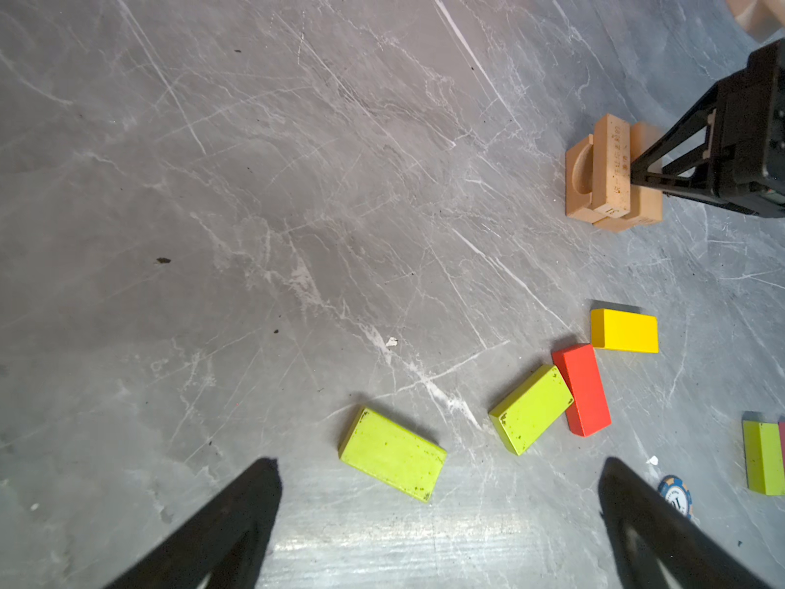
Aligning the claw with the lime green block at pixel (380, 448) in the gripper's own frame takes 3.3 cm to the left and 8.0 cm down.
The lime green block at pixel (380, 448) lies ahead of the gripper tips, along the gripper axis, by 7.5 cm.
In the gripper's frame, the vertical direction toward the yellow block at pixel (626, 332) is down.
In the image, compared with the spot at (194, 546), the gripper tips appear higher.
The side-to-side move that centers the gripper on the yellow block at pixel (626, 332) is 15.9 cm to the right.
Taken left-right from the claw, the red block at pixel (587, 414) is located 11.4 cm to the right.
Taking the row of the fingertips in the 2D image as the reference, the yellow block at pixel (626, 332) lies above it.
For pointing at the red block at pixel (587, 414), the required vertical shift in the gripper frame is down.
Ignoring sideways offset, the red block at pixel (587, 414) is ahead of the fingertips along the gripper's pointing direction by 12.1 cm.
